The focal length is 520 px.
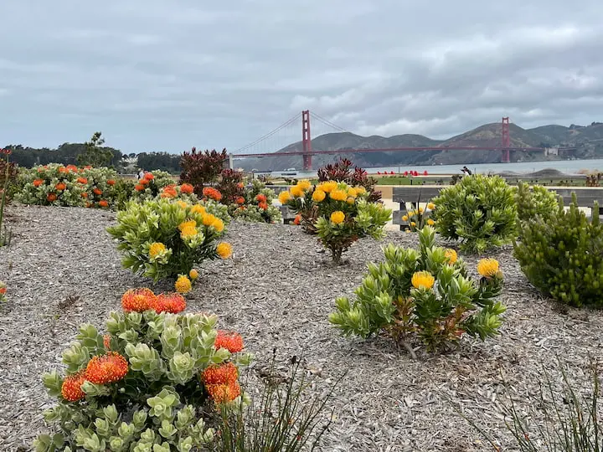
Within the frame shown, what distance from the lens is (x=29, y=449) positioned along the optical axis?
2.52 m

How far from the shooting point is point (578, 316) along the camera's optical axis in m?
3.84

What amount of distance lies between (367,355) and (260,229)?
4366 mm

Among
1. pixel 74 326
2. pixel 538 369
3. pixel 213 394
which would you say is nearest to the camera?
pixel 213 394

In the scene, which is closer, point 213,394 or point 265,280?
point 213,394

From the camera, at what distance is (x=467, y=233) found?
5.98m

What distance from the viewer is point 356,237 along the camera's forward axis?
5.21 metres

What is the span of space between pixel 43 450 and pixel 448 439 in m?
1.85

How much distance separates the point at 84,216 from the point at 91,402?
249 inches

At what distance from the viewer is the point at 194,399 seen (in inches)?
89.5

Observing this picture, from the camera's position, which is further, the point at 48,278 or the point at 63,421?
the point at 48,278

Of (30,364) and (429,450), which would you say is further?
(30,364)

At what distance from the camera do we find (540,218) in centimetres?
441

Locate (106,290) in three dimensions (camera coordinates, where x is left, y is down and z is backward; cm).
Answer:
(177, 59, -468)

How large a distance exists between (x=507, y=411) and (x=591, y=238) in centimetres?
195

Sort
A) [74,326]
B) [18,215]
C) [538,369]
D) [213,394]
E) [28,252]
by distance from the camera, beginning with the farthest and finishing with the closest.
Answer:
[18,215], [28,252], [74,326], [538,369], [213,394]

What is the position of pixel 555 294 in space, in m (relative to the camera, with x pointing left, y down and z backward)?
(-2.02, 0.54, -4.09)

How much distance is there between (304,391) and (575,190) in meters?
8.09

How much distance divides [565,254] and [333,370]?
217cm

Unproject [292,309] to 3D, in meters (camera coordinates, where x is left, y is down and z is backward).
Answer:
(0.07, 0.67, -4.14)

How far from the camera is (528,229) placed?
4.39m

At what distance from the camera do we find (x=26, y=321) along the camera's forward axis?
407 centimetres

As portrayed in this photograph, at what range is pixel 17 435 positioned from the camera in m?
2.64
